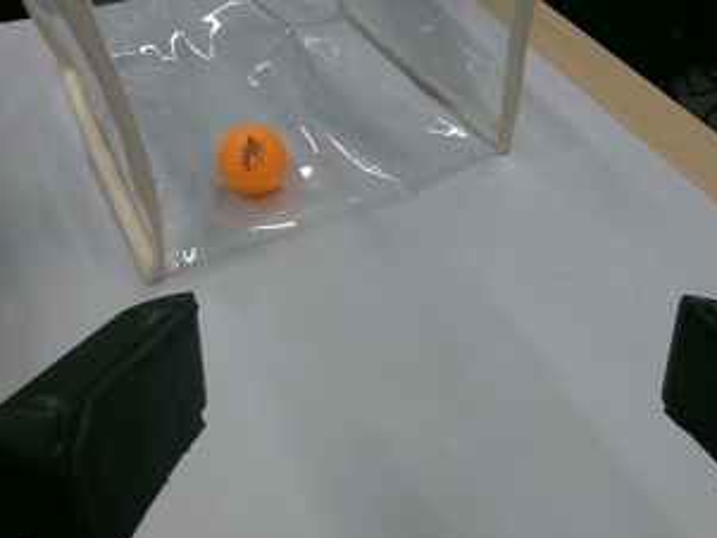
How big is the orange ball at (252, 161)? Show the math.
Real size: about 4.0 cm
Endpoints: (252, 124), (252, 196)
Size in pixels = 196 - 124 = 72 px
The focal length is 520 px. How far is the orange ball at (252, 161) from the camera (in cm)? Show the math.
Distance = focal length * real size / size in pixels = 520 * 4.0 / 72 = 28.9 cm
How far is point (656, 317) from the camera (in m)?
0.292
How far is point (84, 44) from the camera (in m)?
0.171
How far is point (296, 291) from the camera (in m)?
0.281
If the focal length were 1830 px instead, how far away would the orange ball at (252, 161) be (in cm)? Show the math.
Distance = focal length * real size / size in pixels = 1830 * 4.0 / 72 = 101.7 cm
